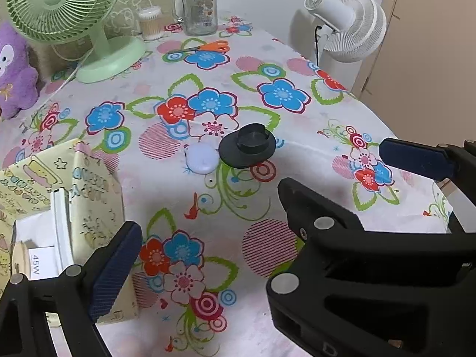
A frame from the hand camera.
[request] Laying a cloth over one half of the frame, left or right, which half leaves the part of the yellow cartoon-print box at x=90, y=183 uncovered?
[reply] right
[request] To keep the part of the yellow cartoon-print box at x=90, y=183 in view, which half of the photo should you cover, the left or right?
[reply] right
